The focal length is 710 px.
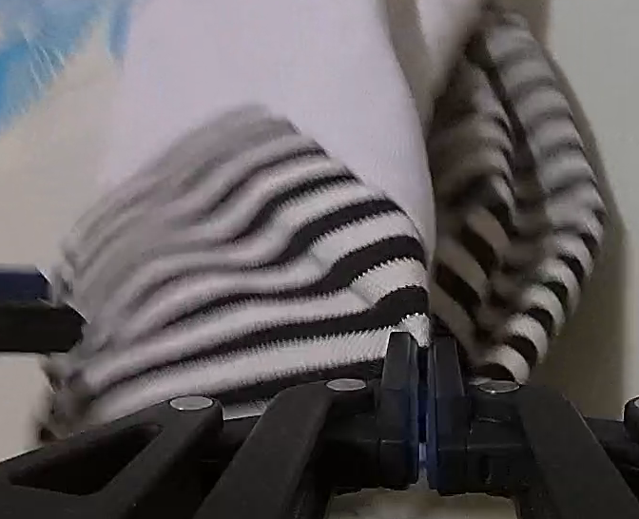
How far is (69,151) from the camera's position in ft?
1.800

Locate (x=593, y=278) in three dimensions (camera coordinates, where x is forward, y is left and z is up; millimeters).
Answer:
(255, -103, -9)

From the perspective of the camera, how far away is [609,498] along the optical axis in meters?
0.066

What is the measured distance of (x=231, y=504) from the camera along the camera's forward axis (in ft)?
0.230

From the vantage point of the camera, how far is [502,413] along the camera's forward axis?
3.84 inches

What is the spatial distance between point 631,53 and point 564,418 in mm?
246

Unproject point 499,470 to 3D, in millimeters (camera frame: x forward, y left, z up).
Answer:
(92, -24, -29)

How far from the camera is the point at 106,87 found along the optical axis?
0.558 m

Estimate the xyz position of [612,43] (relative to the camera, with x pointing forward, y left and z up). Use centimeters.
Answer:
(29.0, -13.0, 9.6)

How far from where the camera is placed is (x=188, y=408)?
93 millimetres

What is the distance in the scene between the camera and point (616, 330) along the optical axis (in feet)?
0.794

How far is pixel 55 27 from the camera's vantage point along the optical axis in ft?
2.313

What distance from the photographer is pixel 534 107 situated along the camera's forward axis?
23.6cm
